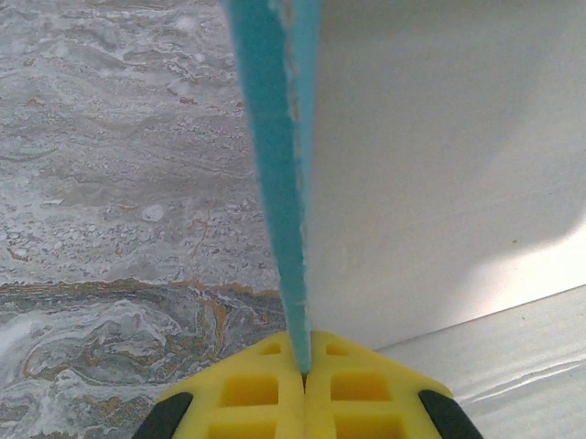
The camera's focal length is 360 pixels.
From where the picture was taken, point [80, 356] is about 5 in away.
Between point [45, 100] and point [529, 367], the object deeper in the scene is point [45, 100].
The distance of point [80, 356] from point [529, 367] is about 7 in.
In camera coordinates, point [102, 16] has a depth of 11 in.
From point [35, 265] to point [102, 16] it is 9 in.
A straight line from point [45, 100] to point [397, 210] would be 9 in long.
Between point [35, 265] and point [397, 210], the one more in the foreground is point [397, 210].
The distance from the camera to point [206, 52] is 10 in.
